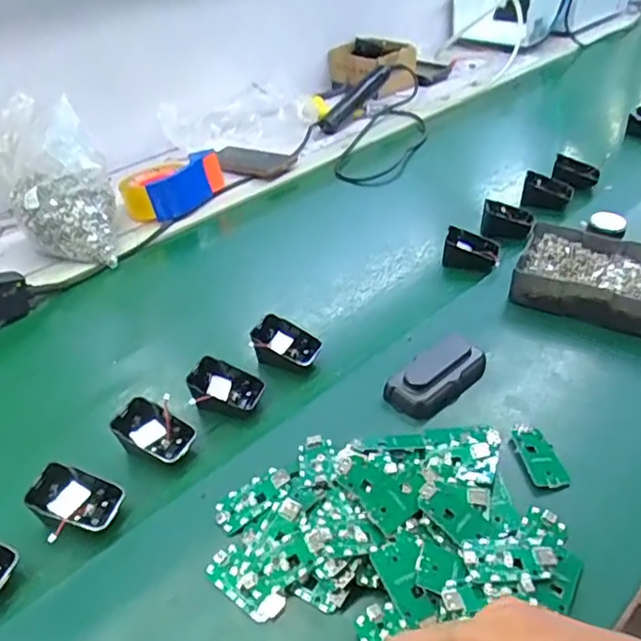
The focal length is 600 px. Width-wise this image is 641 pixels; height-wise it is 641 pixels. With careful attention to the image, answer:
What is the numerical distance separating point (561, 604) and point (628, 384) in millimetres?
266

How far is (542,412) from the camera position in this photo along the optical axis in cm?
56.1

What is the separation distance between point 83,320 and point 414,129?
0.68m

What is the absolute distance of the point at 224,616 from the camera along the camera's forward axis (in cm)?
41.5

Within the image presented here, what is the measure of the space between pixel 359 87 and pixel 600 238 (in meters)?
0.75

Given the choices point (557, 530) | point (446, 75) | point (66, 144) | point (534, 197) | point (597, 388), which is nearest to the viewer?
point (557, 530)

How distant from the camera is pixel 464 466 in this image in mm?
490

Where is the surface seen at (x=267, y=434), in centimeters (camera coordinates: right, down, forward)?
(-5.0, 10.9, 56.6)

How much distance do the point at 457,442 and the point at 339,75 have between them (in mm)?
1060

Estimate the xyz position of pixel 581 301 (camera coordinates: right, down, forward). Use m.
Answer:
(0.276, -0.020, 0.634)

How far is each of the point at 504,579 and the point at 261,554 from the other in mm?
172

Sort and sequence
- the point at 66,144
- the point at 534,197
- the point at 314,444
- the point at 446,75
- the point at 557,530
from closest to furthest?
the point at 557,530 < the point at 314,444 < the point at 66,144 < the point at 534,197 < the point at 446,75

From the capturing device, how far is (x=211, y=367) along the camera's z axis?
0.59 m

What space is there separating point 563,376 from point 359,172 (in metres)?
0.57

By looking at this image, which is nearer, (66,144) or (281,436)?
(281,436)

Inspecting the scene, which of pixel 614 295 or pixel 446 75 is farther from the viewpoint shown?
pixel 446 75

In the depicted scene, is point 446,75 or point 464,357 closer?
point 464,357

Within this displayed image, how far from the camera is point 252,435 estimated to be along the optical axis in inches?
22.17

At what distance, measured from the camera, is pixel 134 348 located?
790 millimetres

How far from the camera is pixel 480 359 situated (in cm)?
58.6

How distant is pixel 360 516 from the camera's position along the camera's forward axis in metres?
0.45

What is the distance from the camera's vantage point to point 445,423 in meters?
0.54

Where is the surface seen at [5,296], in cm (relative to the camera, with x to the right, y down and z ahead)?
(-37.3, -2.9, 70.4)
